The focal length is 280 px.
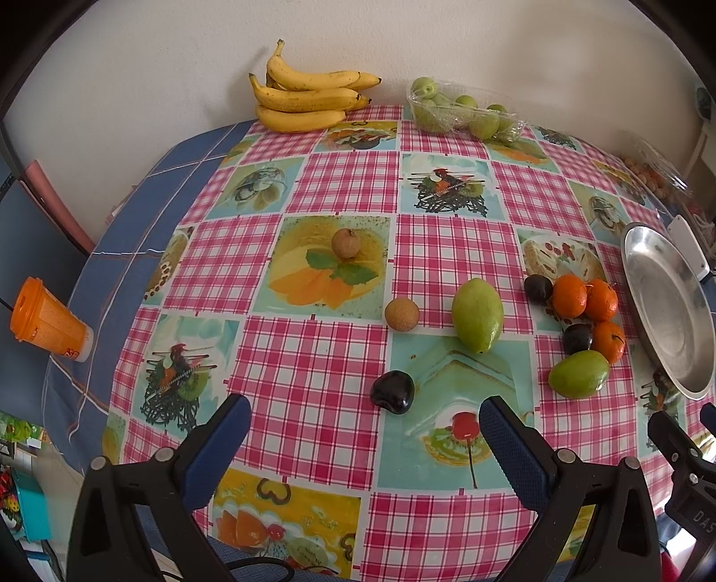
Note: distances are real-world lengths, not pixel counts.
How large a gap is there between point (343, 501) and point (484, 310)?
0.520 ft

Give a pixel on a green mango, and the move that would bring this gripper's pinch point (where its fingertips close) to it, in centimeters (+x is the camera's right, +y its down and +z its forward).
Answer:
[477,314], offset (7.6, -3.5, 4.1)

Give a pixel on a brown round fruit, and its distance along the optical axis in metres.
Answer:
[402,314], 0.190 metres

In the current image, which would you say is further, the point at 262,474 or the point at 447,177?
the point at 447,177

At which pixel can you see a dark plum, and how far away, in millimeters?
[393, 392], 166 millimeters

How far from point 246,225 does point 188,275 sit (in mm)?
85

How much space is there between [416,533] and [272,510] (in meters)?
0.100

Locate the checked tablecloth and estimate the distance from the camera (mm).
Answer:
(313, 381), 194 mm

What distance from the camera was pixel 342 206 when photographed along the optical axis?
0.894 ft

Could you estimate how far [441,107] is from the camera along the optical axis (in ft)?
0.913

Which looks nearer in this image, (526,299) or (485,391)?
(485,391)

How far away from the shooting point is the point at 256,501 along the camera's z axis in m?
0.153

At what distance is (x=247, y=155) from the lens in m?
0.355

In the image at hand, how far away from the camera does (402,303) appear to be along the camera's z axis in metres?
0.193

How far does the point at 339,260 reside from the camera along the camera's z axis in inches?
9.48

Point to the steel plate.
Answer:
(662, 314)

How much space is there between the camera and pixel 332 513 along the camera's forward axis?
0.485 ft

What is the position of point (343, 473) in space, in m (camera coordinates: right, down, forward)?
(-0.013, 0.106, 0.161)

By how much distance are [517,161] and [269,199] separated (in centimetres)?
33.2

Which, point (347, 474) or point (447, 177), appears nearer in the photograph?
point (347, 474)

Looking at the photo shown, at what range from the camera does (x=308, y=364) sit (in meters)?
0.200

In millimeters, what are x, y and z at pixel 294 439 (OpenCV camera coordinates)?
(-48, 87, 174)
